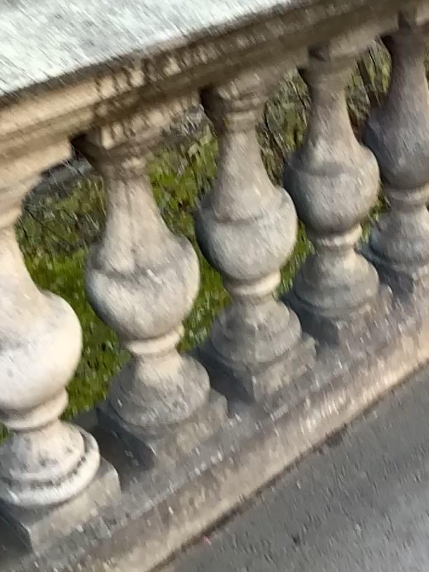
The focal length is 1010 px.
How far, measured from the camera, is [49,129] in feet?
4.58

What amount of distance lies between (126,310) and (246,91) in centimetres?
43

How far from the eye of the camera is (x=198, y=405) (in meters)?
1.99

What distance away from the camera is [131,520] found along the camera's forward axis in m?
1.91

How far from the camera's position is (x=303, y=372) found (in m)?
2.13

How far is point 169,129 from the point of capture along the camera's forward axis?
5.42ft

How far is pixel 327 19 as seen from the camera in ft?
5.51

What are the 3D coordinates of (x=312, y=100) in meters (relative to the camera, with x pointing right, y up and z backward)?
(0.19, 0.36, -1.95)

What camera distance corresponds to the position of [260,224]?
6.27ft

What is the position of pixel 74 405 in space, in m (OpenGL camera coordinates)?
(-0.24, -0.20, -1.79)

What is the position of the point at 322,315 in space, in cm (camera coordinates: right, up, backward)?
(23, -6, -217)

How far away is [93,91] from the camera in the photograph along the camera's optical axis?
139cm

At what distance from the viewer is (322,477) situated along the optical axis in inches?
84.7
